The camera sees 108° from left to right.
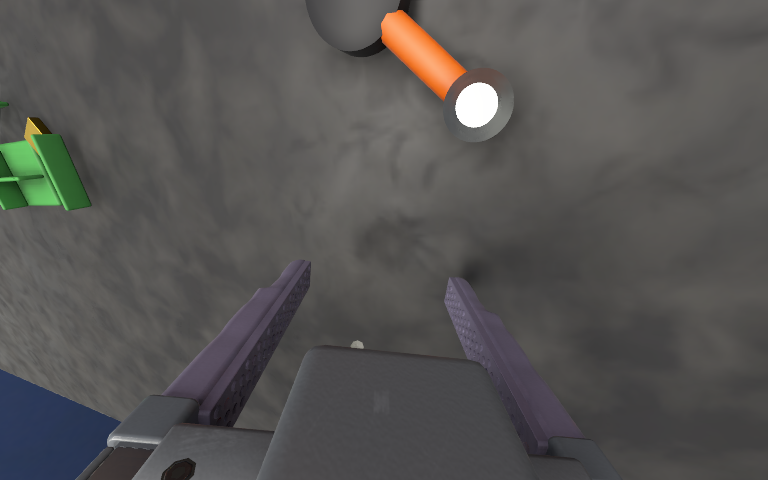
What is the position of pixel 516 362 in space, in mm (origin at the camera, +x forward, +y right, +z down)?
(98, 46, 43)

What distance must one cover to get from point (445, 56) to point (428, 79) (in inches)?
0.45

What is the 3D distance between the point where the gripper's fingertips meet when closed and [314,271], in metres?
0.079

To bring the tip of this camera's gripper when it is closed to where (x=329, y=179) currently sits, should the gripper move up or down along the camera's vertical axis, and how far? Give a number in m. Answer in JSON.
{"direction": "up", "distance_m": 0.066}

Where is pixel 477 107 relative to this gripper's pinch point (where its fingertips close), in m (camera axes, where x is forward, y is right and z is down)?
(-0.055, 0.040, -0.077)

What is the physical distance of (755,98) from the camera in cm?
11.3

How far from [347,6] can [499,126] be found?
0.094 meters

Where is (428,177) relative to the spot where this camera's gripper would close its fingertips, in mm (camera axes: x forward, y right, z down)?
(2, 30, -62)

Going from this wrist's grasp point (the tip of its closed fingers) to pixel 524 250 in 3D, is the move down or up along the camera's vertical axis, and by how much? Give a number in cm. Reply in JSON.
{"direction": "up", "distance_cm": 1.9}

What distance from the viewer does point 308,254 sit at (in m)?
0.221

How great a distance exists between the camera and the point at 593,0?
0.119 metres

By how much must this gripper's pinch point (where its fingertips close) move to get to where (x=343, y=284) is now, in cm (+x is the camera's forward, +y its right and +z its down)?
(5.3, -2.9, 1.0)

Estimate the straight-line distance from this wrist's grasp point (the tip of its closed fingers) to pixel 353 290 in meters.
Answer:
0.057

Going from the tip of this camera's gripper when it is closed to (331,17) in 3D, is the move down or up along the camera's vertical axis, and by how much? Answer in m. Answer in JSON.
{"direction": "up", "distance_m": 0.135}

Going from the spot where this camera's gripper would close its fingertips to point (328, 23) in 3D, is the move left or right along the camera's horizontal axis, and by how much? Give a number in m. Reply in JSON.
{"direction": "left", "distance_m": 0.025}

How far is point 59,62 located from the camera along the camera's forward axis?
0.792ft

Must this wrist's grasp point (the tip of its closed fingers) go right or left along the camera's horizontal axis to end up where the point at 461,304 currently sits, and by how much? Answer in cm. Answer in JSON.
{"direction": "right", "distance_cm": 4.1}

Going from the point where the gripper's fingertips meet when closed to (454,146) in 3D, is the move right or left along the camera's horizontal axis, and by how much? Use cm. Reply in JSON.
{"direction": "right", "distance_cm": 4.2}

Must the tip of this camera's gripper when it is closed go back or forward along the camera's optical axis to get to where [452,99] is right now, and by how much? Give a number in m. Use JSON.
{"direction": "back", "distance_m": 0.051}
